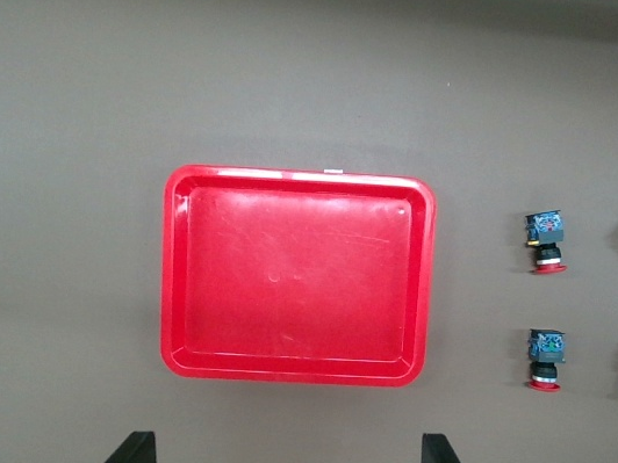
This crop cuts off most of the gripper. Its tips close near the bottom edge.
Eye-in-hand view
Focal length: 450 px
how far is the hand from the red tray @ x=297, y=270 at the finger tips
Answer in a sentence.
Measured at the fingertips, my distance to the red tray is 16.8 inches.
